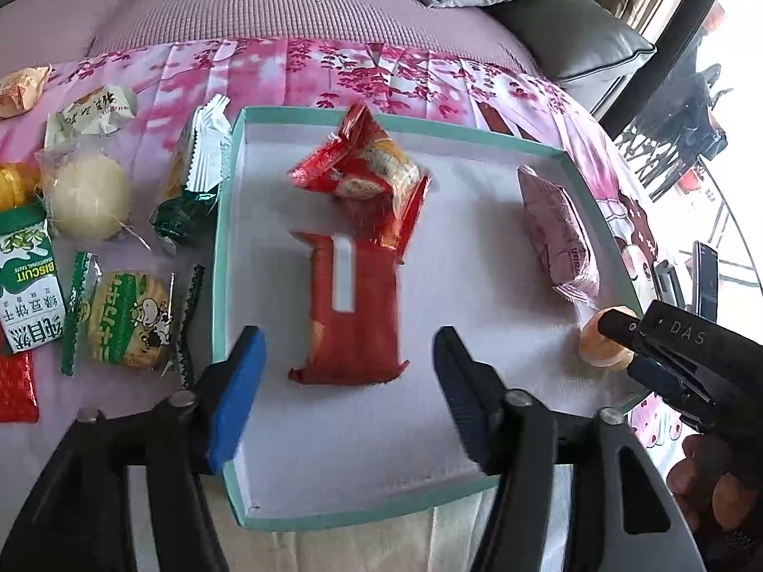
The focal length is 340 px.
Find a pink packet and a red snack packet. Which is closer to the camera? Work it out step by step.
Pink packet: pixel (561, 241), depth ≈ 19.4 cm
Red snack packet: pixel (353, 348), depth ≈ 14.3 cm
Compare the depths: 14.3 < 19.4
Answer: red snack packet
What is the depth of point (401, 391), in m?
0.161
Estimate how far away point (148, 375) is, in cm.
14.0
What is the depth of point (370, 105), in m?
0.277
